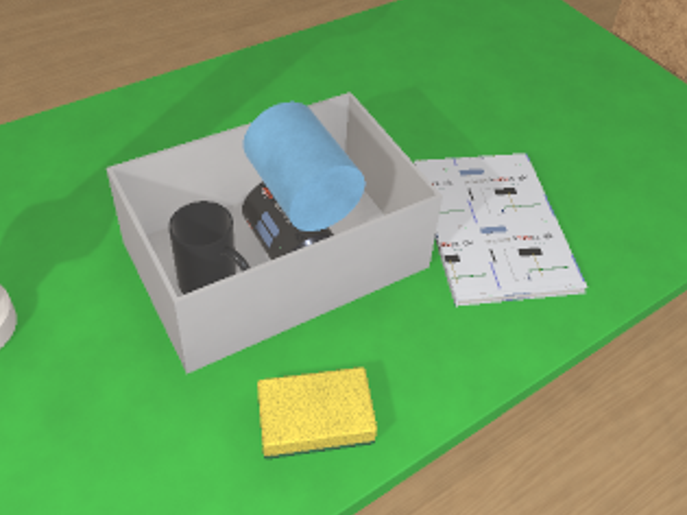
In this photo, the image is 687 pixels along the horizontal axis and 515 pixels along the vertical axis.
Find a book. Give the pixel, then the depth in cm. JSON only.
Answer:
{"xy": [498, 232], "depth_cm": 94.2}

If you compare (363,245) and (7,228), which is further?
(7,228)

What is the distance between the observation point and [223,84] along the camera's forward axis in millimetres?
1120

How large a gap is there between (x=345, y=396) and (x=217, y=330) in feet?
0.469

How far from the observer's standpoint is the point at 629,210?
99.0cm

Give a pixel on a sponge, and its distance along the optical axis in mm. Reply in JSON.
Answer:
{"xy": [315, 413], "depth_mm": 757}

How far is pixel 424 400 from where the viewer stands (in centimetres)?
80.3

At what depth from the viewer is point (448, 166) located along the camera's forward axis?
1.013 meters

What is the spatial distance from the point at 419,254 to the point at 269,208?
17.9 cm

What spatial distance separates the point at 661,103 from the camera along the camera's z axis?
114.0cm

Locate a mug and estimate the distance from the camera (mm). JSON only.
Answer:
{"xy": [203, 258], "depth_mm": 811}

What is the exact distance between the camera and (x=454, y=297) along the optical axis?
879 mm

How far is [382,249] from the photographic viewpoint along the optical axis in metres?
0.837

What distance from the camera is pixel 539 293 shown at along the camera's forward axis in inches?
35.03

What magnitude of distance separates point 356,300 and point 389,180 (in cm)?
14.9

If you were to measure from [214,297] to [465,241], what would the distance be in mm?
332

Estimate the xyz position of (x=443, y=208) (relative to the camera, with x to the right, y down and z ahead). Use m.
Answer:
(0.128, -0.062, 0.964)

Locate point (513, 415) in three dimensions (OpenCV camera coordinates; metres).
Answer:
(0.344, 0.314, 1.570)
